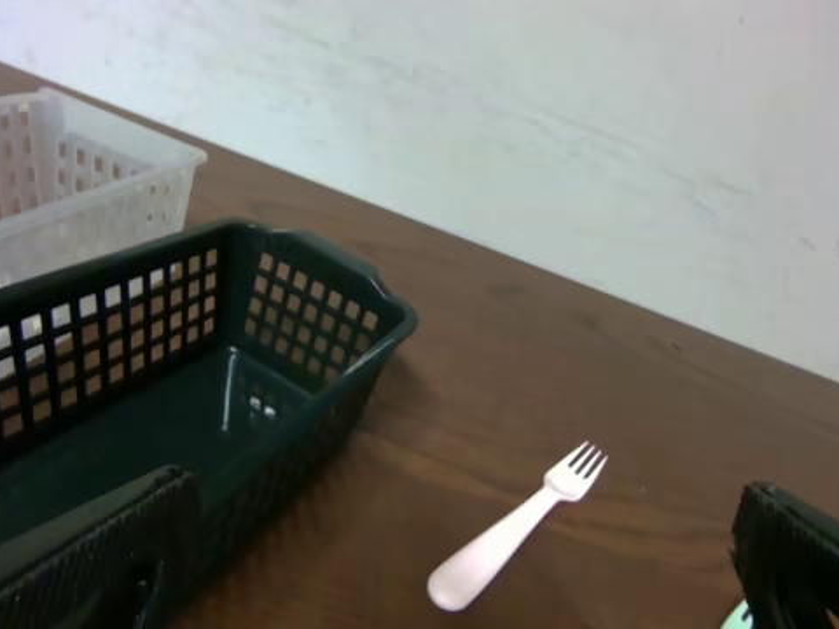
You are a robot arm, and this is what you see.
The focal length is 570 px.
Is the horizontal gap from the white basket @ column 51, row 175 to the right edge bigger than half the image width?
yes
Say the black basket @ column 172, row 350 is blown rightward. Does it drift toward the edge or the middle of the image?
the middle
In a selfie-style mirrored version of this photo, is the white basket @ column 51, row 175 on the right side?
yes
